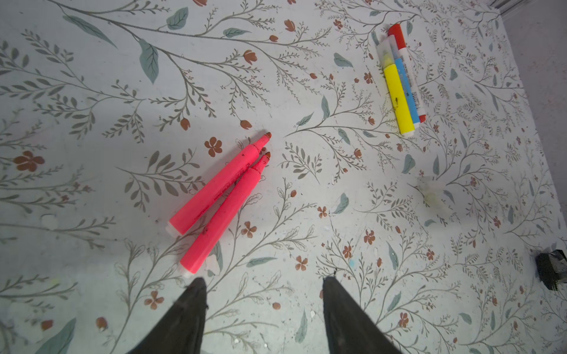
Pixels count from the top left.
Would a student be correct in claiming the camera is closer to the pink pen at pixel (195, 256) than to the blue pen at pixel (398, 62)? Yes.
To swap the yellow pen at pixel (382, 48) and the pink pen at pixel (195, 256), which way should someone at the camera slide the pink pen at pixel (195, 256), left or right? Right.
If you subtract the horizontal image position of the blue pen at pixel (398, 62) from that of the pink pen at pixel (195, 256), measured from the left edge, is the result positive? No.
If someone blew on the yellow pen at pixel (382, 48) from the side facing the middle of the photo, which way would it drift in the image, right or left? Right.
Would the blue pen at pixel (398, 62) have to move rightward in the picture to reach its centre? No.
